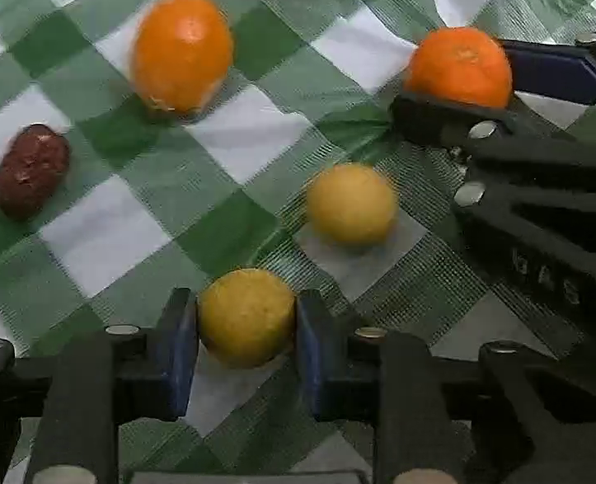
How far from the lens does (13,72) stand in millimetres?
209

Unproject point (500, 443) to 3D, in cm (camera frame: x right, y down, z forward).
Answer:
(3.0, 3.0, 8.4)

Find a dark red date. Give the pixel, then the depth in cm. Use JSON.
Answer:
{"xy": [30, 170], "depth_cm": 17.9}

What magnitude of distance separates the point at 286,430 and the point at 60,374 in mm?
89

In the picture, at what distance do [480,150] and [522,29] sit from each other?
9.5cm

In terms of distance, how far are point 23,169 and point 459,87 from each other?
0.139 metres

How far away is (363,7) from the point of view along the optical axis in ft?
0.723

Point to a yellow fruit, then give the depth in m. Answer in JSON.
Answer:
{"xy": [247, 318], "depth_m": 0.140}

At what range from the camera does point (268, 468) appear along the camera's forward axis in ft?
0.518

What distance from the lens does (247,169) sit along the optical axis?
0.196 meters

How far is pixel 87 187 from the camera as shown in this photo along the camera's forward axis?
0.627ft

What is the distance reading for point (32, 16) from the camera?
0.720 ft

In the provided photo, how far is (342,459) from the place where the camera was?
0.159 metres

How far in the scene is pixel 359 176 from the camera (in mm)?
170

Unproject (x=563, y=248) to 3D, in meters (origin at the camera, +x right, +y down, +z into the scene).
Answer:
(0.053, 0.003, 0.114)

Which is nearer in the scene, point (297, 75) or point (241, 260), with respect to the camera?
point (241, 260)

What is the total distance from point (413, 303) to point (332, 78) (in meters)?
0.084

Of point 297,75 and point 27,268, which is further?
point 297,75

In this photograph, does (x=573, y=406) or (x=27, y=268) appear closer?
(x=573, y=406)
